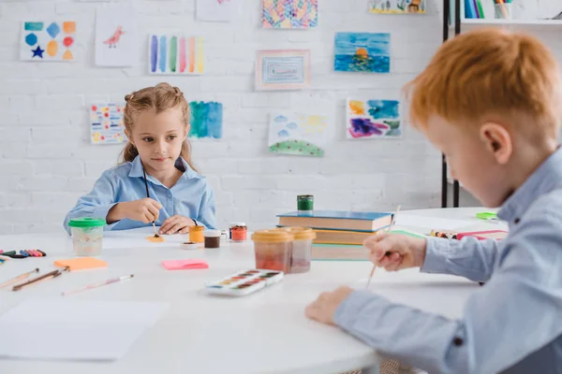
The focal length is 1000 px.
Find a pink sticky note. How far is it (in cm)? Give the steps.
Location: (184, 265)
Edges: (162, 264), (208, 265)
Apparent size = √((208 − 162)² + (265 − 264)²) = 46 px
Physical size ≈ 8.4 cm
Depth = focal length × physical size / apparent size = 1000 × 8.4 / 46 = 182.6 cm
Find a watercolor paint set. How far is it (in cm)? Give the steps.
Location: (244, 282)
Edges: (207, 290), (283, 274)
Apparent size = √((283 − 207)² + (290 − 274)²) = 78 px
Physical size ≈ 12.6 cm
Depth = focal length × physical size / apparent size = 1000 × 12.6 / 78 = 161.5 cm
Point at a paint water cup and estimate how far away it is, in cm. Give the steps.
Location: (301, 248)
Edges: (299, 227), (302, 272)
Apparent size = √((302 − 299)² + (272 − 227)²) = 45 px
Physical size ≈ 7.9 cm
Depth = focal length × physical size / apparent size = 1000 × 7.9 / 45 = 175.6 cm
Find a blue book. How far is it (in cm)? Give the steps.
Location: (338, 220)
Edges: (279, 219), (391, 221)
Apparent size = √((391 − 279)² + (221 − 219)²) = 112 px
Physical size ≈ 21.1 cm
Depth = focal length × physical size / apparent size = 1000 × 21.1 / 112 = 188.4 cm
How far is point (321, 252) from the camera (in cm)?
188.4
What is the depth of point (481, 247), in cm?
169.4
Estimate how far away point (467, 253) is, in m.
1.691
